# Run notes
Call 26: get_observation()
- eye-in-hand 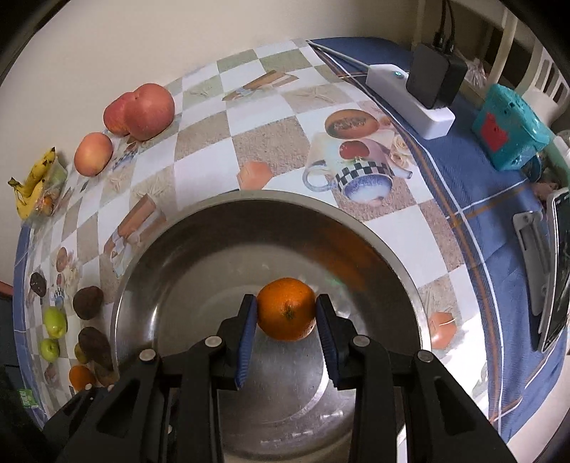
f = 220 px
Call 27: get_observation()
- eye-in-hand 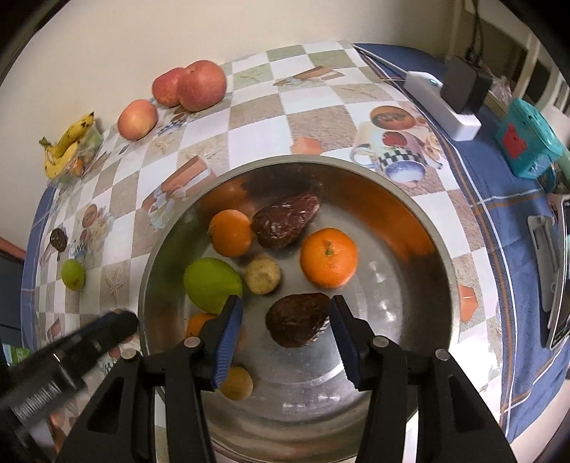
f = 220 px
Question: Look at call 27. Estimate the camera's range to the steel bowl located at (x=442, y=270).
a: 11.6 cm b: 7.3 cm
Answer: a

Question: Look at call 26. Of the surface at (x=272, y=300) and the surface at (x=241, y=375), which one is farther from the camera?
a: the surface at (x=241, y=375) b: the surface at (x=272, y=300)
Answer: b

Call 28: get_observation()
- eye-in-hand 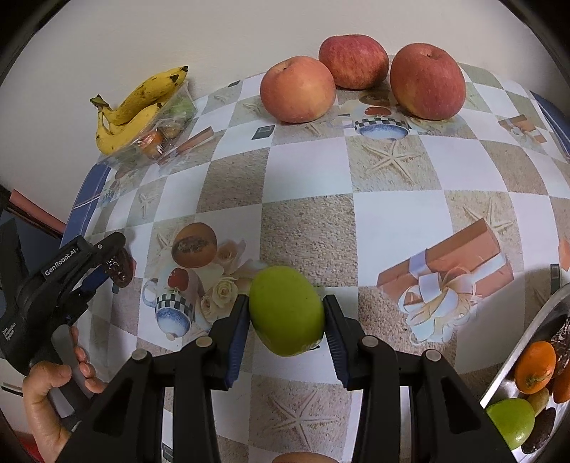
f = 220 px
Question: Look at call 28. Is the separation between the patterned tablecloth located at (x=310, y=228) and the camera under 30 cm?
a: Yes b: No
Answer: a

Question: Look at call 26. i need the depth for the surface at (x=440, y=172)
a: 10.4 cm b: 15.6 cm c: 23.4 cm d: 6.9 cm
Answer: b

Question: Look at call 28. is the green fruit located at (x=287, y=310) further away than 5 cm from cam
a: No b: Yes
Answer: b

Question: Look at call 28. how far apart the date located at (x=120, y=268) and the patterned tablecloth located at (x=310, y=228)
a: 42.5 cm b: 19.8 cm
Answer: b

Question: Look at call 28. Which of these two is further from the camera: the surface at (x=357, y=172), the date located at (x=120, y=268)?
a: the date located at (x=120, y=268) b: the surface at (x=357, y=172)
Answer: a

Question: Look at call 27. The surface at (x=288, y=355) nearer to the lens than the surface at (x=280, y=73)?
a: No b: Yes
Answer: b

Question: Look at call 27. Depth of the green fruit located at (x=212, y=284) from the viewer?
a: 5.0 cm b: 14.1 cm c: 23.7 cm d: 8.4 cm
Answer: b

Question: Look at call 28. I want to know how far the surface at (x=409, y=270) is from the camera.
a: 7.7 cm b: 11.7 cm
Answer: b

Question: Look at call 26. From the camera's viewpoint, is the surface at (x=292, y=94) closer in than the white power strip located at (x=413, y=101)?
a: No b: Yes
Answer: a

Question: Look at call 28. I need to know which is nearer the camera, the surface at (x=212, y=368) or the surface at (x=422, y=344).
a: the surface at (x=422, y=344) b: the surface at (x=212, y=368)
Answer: b

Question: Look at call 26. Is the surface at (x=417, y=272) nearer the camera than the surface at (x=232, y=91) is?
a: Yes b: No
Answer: a

